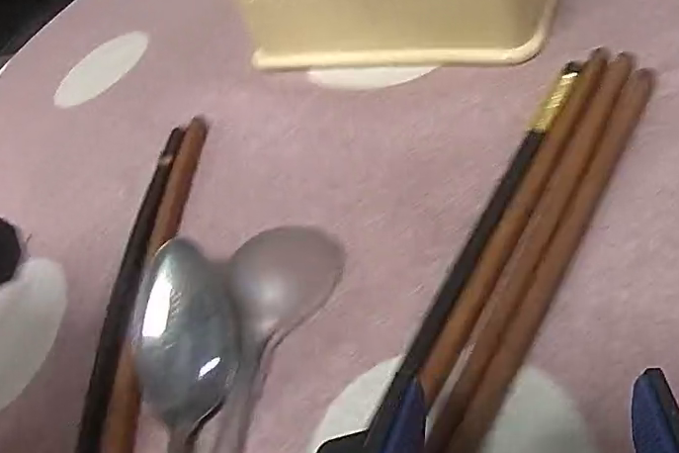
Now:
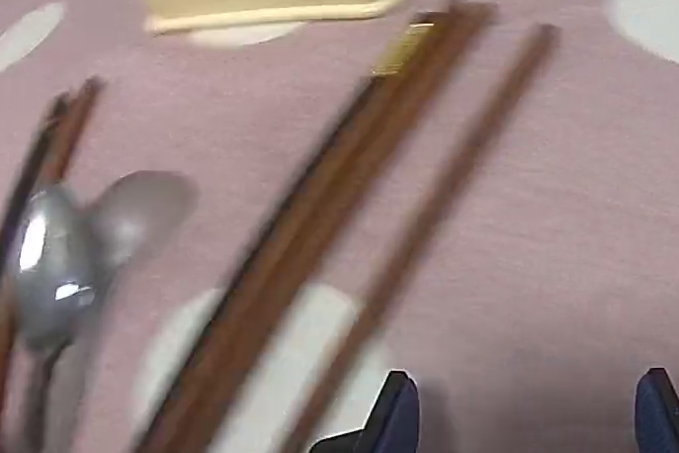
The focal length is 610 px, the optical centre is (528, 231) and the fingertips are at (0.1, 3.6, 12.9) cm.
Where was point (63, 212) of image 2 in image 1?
[193, 269]
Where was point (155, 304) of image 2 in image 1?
[318, 376]
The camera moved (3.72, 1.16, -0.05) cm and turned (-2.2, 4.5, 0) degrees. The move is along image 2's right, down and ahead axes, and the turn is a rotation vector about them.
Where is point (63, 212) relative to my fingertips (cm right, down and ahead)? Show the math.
Same point in image 1: (193, 269)
Lens distortion: too large to triangulate
Depth by eye ≈ 15.0 cm
Right of the camera ≈ -14.6 cm
Down from the camera ≈ -0.6 cm
From the fingertips = (right, down, depth) − fingertips = (-14.6, -0.6, 15.0) − (0.1, 3.6, 12.9) = (-14.7, -4.2, 2.1) cm
If I closed now, would that point be between the fingertips? no
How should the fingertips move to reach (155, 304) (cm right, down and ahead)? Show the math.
Same point in image 1: (318, 376)
Lens distortion: too large to triangulate
Depth by eye ≈ 14.9 cm
Right of the camera ≈ -10.6 cm
Down from the camera ≈ 2.1 cm
From the fingertips = (right, down, depth) − fingertips = (-10.6, 2.1, 14.9) − (0.1, 3.6, 12.9) = (-10.7, -1.5, 2.0) cm
If I closed now, would that point be between the fingertips? no
